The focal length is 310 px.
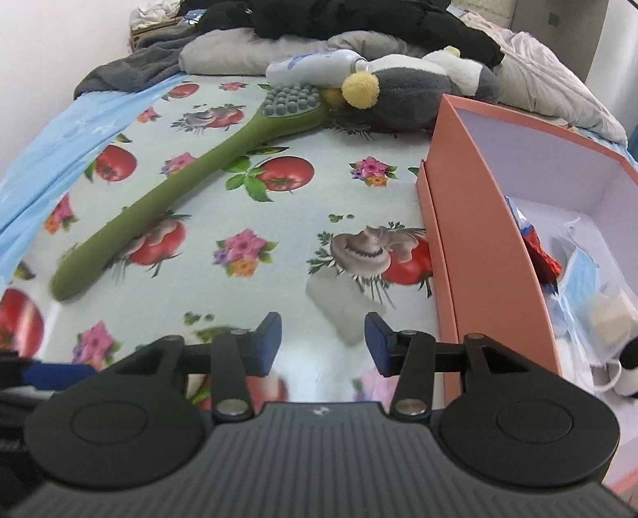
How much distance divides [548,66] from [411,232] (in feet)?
3.475

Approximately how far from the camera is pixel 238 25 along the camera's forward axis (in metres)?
0.634

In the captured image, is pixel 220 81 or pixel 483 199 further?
pixel 220 81

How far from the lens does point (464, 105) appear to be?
255 mm

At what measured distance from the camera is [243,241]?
29.2 cm

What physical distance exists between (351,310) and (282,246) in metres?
0.091

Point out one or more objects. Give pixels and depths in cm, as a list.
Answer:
- blue face mask (580, 280): 22.6 cm
- yellow pompom (360, 90): 33.5 cm
- salmon-orange cardboard box (477, 239): 18.6 cm
- pale translucent little packet (344, 307): 25.1 cm

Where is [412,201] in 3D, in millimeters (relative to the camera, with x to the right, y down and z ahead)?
(107, -66, 334)

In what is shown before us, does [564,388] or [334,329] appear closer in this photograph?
[564,388]

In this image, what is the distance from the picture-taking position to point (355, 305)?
0.252 meters

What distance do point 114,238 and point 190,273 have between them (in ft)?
0.321

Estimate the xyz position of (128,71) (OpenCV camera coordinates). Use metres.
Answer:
(-0.494, -0.478, 0.558)

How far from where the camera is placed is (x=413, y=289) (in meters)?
0.261

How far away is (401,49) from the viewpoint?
492 mm

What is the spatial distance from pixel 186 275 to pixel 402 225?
0.222 meters

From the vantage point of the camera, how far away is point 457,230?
221 mm

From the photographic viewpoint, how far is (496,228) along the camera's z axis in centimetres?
16.0

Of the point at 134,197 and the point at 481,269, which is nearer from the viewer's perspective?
the point at 481,269
